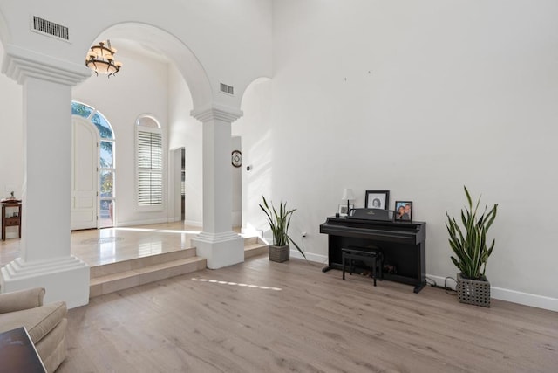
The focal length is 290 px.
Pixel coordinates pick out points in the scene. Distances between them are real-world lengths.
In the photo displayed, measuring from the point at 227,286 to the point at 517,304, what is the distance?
3.20 metres

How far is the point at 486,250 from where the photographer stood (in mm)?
2992

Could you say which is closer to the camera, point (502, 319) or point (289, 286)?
point (502, 319)

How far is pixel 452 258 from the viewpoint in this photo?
3.15 metres

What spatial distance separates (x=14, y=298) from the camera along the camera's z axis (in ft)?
6.23

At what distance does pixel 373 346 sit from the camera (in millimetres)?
2186

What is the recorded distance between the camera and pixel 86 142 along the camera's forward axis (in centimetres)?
651

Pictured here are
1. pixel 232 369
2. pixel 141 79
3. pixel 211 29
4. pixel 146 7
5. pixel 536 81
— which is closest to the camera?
pixel 232 369

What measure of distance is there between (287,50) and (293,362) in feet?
15.9

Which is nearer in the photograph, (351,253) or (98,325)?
(98,325)

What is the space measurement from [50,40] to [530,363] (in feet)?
15.9

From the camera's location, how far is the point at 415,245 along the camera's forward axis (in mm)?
3564

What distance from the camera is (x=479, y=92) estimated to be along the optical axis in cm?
328

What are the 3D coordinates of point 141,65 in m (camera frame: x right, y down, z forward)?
(-3.54, -3.13, 7.39)

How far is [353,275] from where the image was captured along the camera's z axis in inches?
156

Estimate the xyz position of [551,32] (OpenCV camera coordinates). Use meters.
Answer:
(2.77, -1.56, 2.91)

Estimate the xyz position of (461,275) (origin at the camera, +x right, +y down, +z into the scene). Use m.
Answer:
(1.97, 0.96, 3.09)

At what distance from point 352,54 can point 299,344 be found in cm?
398

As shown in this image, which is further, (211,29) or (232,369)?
(211,29)

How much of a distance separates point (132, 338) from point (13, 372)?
1567 mm

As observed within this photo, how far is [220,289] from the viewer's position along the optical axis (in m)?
3.42

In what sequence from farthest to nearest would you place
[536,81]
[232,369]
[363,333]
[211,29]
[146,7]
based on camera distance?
[211,29], [146,7], [536,81], [363,333], [232,369]

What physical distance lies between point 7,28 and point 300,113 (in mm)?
3696
